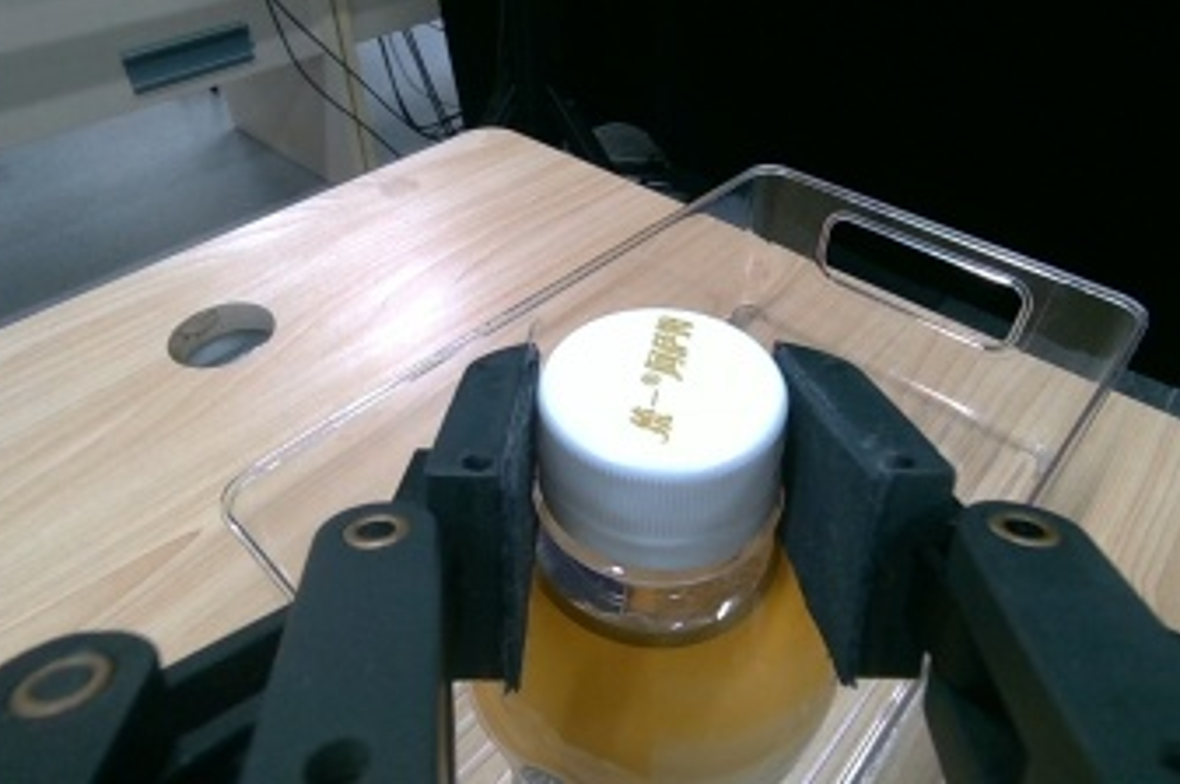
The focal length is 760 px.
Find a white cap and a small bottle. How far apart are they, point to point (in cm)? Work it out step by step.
White cap: at (663, 400), depth ≈ 9.0 cm
Small bottle: at (677, 677), depth ≈ 8.8 cm
Difference in the image plane ≈ 3.2 cm
Depth difference = 9.0 - 8.8 = 0.2 cm
Total distance = sqrt(difference in the image plane^2 + depth difference^2) = sqrt(3.2^2 + 0.2^2) = 3.2 cm
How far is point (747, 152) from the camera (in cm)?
133.8
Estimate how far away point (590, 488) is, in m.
0.084
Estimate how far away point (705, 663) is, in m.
0.088
